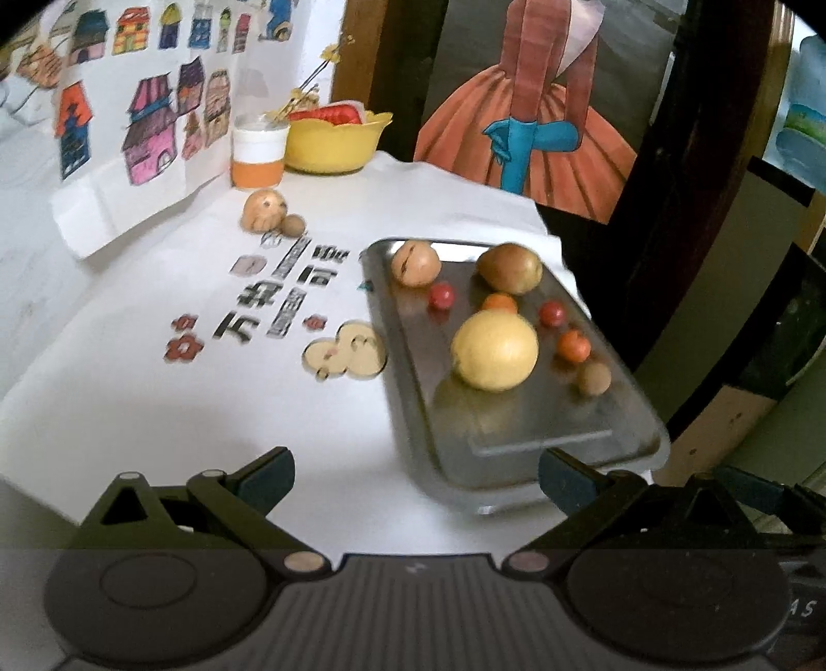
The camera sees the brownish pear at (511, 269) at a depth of 35.3cm.
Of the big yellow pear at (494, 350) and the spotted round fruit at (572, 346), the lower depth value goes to the big yellow pear.
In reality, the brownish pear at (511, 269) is 5.8cm wide.
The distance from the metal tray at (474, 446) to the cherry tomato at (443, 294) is 14.8cm.
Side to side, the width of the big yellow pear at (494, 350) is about 6.2cm.
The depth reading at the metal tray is 24.1cm.
